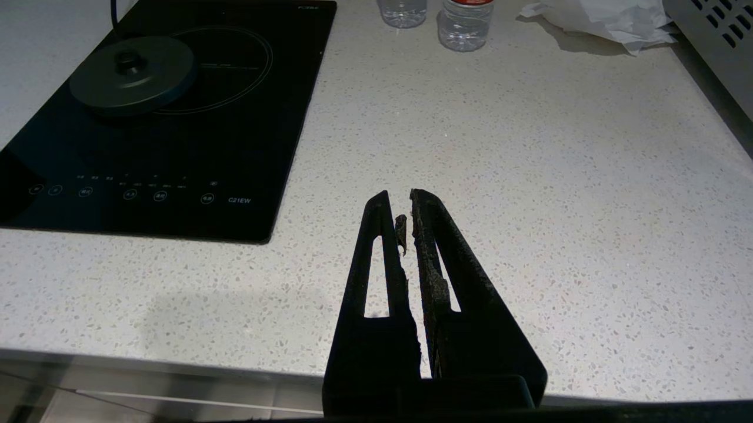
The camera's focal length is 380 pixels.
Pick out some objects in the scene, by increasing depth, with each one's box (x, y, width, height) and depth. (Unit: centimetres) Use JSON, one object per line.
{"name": "black induction cooktop", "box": [0, 0, 336, 243], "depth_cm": 37.4}
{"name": "clear plastic bottle", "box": [438, 0, 55, 52], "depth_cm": 45.0}

